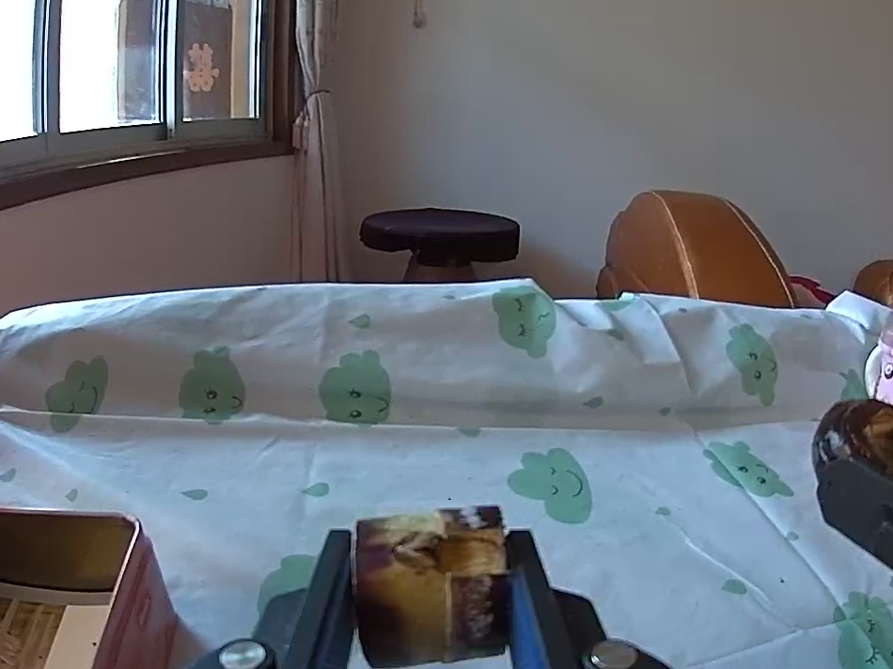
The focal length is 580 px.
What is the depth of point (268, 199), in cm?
202.7
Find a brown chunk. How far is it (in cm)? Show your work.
Location: (431, 583)
Opposite edges: (355, 594), (505, 580)
Size in pixels = sqrt((505 - 355)**2 + (594 - 580)**2) = 151 px
Real size ~ 2.8 cm
Depth = focal length * real size / size in pixels = 580 * 2.8 / 151 = 10.8 cm
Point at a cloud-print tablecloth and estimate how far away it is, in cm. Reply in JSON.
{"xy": [408, 437], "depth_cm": 33.2}
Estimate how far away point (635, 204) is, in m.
1.610
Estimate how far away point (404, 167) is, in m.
2.362
